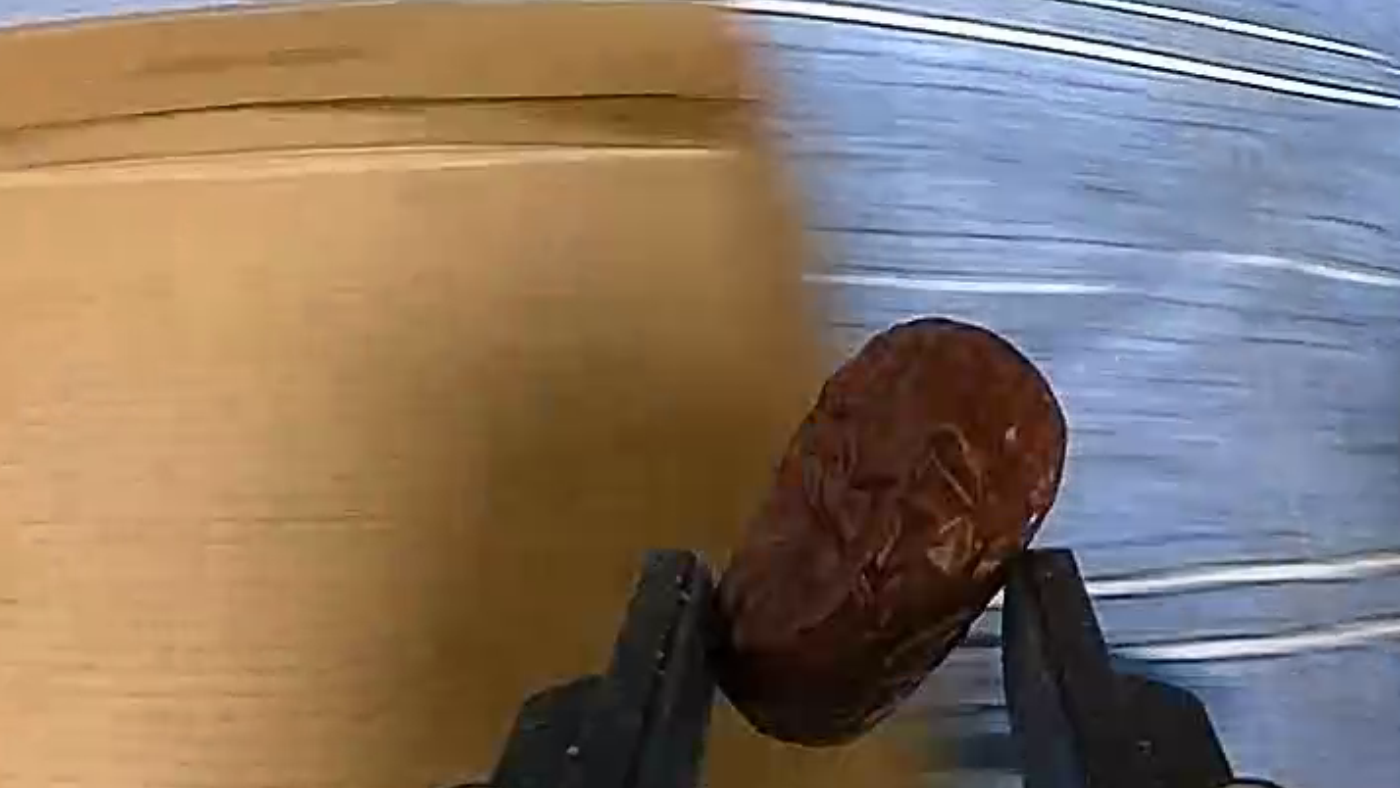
Centring the flat cardboard box at <240, 442> horizontally in the photo means moving it to the right.
Camera depth of the wrinkled dark red date relative to the flat cardboard box at <240, 442>: closer.
The side of the image the flat cardboard box at <240, 442> must move toward to reach the wrinkled dark red date is the right.
